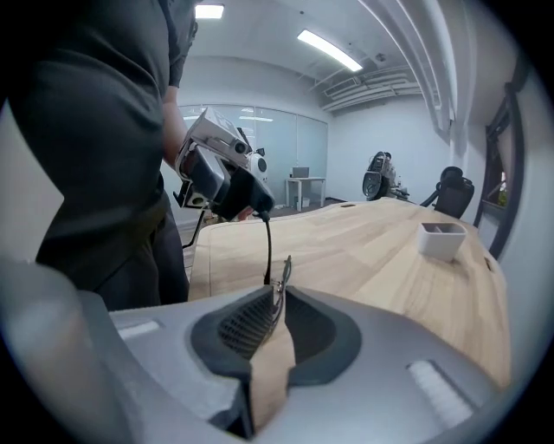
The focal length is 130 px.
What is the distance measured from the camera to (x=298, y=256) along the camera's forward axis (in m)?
0.28

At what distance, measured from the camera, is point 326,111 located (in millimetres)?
3086

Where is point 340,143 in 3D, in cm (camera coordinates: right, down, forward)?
(179.8, -221.1, 323.7)

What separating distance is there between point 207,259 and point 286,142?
11.184 ft

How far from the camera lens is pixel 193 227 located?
241.1cm

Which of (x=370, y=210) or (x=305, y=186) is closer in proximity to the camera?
(x=370, y=210)

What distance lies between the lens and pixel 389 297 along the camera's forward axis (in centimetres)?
15.2

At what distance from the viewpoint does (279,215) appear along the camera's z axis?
2.96 meters

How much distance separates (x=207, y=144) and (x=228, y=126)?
0.187ft

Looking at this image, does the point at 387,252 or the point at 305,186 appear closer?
the point at 387,252

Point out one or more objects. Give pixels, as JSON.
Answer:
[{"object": "glasses", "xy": [267, 252]}]

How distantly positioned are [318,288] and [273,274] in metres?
0.08

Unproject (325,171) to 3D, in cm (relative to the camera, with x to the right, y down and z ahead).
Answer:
(148.4, -152.4, 379.2)

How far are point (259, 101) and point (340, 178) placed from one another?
9.555 ft

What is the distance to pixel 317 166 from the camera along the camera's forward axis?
360.3 cm

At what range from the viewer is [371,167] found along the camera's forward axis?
1.97 metres

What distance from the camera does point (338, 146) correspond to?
3.33m

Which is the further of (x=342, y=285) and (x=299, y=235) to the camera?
(x=299, y=235)
